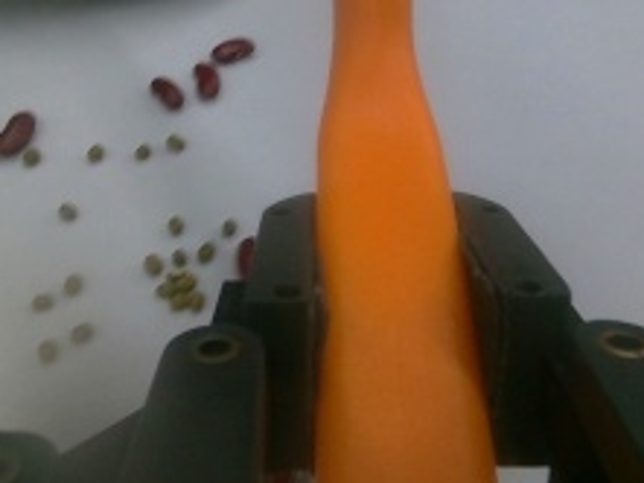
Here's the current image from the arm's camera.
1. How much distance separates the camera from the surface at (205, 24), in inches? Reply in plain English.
In this image, the depth of the surface at (205, 24) is roughly 9.2 inches.
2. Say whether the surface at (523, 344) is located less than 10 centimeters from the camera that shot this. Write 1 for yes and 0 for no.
1
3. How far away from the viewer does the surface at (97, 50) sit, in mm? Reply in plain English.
The camera sees the surface at (97, 50) at a depth of 217 millimeters.
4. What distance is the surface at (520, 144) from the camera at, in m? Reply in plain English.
The camera is separated from the surface at (520, 144) by 0.224 meters.
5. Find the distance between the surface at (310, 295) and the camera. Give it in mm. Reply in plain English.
From where the picture was taken, the surface at (310, 295) is about 78 millimeters away.
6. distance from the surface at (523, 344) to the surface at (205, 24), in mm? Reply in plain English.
The Euclidean distance from the surface at (523, 344) to the surface at (205, 24) measures 196 millimeters.
